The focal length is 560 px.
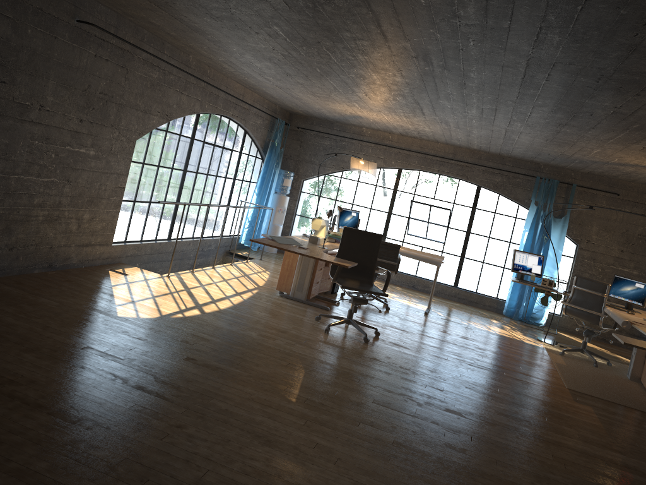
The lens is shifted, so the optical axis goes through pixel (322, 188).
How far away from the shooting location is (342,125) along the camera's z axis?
32.6 ft

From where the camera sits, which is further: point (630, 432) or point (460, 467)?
point (630, 432)

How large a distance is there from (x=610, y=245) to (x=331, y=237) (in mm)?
4759

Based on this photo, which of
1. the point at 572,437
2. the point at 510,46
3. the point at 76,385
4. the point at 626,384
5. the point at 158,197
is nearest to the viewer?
the point at 76,385

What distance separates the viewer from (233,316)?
5176mm

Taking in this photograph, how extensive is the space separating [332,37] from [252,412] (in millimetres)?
2762

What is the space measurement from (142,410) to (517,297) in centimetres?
715

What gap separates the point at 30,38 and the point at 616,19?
4.15m

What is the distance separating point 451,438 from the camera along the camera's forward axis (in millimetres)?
3534

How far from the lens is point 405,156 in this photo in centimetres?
959

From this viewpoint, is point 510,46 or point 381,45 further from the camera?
point 381,45

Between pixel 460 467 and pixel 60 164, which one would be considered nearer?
pixel 460 467

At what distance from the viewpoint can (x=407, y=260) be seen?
2140cm

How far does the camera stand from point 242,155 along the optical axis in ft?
80.6

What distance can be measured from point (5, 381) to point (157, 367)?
0.89 meters

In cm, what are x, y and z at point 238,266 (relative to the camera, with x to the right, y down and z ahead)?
(-118, 109, 773)

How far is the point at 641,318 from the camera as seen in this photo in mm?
6265

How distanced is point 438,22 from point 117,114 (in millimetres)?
3573

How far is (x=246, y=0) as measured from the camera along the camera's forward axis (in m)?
3.93

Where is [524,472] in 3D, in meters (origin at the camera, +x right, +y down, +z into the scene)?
(1.19, 1.68, 3.29)

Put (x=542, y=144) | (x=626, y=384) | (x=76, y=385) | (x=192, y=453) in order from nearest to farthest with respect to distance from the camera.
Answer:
(x=192, y=453) → (x=76, y=385) → (x=626, y=384) → (x=542, y=144)

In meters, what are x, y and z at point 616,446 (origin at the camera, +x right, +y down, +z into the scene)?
(2.17, 1.90, 4.11)

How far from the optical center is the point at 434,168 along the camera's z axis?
9.45 meters
